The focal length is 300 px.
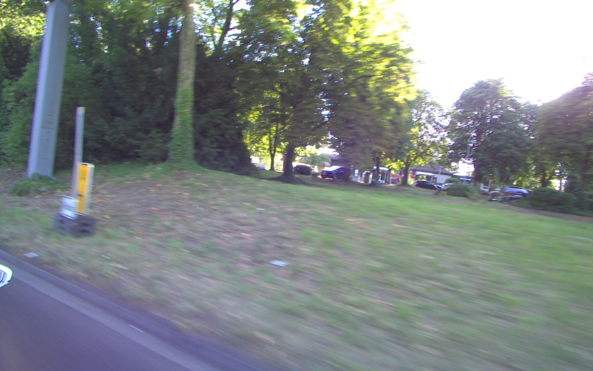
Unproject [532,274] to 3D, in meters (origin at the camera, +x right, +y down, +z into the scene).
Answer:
(3.38, 1.12, 4.40)

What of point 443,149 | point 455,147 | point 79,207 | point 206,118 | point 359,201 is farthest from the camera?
point 443,149

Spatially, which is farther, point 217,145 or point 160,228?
point 217,145

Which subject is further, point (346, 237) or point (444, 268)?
point (346, 237)

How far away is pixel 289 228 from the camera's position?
610cm

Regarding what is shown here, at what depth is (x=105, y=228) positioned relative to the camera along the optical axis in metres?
6.04

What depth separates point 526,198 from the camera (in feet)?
72.8

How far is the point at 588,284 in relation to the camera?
4.11m

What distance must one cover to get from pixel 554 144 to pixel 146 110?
2560 centimetres

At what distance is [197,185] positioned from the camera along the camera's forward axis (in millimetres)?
9139

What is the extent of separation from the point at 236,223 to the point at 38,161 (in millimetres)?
6966

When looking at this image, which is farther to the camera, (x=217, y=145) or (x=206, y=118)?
(x=217, y=145)

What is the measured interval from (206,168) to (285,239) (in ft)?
24.9

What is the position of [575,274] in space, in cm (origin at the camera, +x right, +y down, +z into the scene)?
(406, 113, 445)

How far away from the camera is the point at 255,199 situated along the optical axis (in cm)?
788

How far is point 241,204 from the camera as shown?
7492mm

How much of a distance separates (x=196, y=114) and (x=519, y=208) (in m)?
21.4

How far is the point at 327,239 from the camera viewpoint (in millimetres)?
5507

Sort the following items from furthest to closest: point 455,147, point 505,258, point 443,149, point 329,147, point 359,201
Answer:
point 443,149 → point 455,147 → point 329,147 → point 359,201 → point 505,258

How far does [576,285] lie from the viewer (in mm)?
4096

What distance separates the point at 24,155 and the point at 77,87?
3.31 m

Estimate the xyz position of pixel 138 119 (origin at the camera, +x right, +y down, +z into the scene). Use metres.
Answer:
(-5.89, -2.64, 11.24)

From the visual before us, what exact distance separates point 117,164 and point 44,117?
3.08 m
